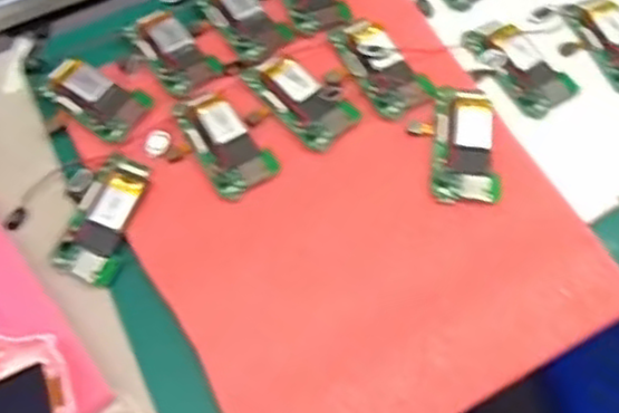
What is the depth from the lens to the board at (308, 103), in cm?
47.0
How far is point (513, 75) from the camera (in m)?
0.483
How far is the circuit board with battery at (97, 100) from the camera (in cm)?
48.1
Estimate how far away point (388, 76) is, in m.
0.474
